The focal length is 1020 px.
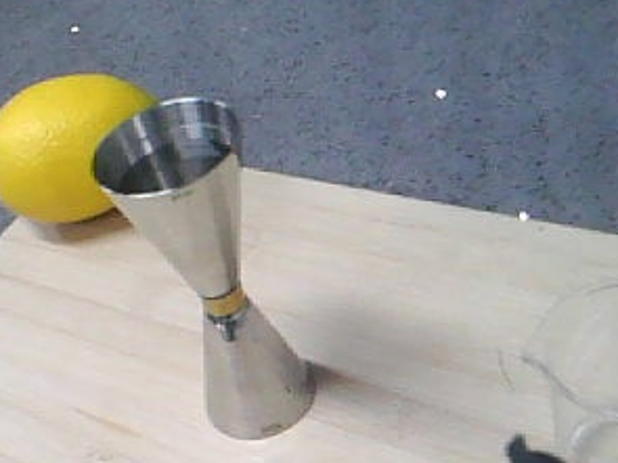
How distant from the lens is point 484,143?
19.14 inches

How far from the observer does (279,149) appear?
517 mm

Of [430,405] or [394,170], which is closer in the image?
[430,405]

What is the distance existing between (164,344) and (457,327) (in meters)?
0.11

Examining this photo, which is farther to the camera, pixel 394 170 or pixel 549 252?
pixel 394 170

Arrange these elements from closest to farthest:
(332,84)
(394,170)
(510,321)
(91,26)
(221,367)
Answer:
(221,367) → (510,321) → (394,170) → (332,84) → (91,26)

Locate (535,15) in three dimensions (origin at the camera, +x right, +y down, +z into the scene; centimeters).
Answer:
(11.6, -11.2, 55.6)

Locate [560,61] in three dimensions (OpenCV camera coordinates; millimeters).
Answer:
(121, -82, 521)

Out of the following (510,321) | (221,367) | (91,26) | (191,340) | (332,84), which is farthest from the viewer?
(91,26)

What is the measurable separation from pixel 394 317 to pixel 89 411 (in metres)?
0.12

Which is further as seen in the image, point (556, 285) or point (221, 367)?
point (556, 285)

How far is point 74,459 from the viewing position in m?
0.37

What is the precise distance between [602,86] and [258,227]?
177 mm

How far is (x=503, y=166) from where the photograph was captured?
0.47 metres

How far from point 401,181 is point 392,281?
8.6 cm

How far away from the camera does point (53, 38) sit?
665mm

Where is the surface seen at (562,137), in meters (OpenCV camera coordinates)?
(0.112, -0.042, 0.478)

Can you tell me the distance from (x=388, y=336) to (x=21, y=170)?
0.18 m

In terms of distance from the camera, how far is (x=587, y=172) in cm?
45.8

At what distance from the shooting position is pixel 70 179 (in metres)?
0.44

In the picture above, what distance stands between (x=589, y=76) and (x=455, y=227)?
0.13 m

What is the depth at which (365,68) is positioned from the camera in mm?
554

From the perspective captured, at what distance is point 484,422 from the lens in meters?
0.35
